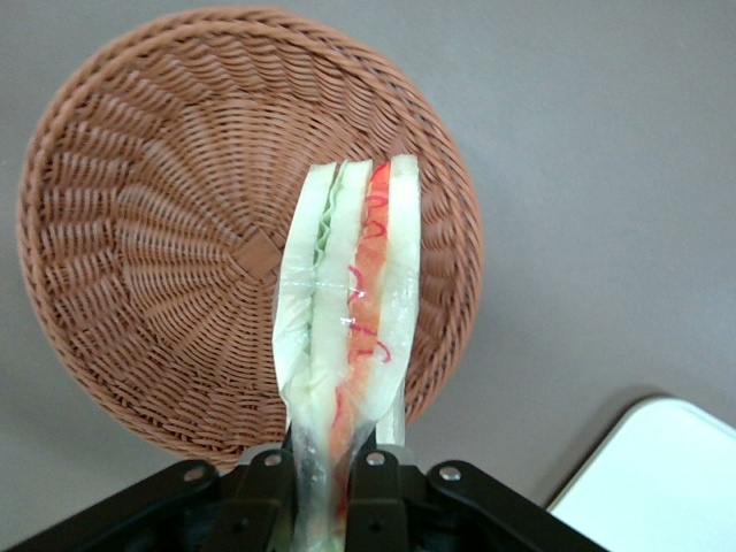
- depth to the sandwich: 6 inches.
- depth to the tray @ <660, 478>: 14 inches.
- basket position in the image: <150, 254>
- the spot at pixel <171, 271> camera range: 13 inches.
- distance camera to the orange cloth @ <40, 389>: Not in this picture.
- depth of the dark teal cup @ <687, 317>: Not in frame.
